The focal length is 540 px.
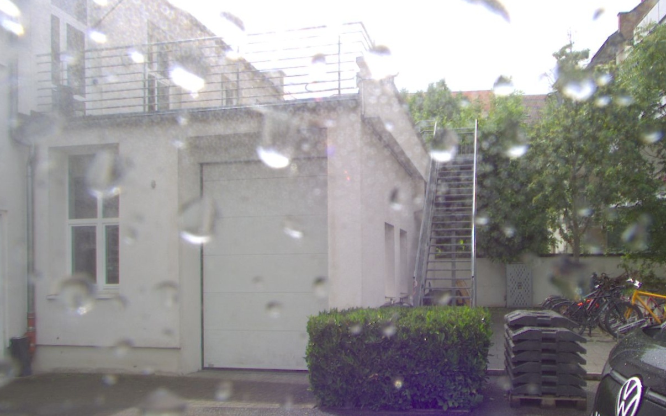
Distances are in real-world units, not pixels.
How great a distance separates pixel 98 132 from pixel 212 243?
249cm

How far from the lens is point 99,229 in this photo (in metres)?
9.64

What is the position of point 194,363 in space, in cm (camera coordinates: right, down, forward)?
(-227, 248, 896)

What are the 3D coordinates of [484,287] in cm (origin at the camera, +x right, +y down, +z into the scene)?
(520, 261, 1810)

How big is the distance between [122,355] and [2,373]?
1904mm

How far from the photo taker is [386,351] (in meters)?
5.71

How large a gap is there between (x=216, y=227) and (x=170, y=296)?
137 cm

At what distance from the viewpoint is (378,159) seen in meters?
9.17

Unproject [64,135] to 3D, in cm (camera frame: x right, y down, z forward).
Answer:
(-440, -113, 953)

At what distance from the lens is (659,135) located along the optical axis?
12.9m

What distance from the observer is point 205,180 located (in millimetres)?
9524

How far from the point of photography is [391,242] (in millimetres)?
10734

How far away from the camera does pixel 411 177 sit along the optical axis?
1304 centimetres

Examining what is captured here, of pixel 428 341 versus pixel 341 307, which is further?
pixel 341 307

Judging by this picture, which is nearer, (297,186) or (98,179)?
(297,186)

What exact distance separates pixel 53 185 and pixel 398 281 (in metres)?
6.44

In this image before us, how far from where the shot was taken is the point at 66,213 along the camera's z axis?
9.80 metres

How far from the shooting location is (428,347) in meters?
5.53

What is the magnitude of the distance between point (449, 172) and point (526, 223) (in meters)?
3.05

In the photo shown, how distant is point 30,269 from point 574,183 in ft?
38.9

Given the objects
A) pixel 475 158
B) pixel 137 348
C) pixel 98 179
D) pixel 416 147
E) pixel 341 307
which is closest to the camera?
pixel 341 307

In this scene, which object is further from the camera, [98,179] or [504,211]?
[504,211]

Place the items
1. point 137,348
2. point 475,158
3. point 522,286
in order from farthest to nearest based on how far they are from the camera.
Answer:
point 522,286
point 475,158
point 137,348
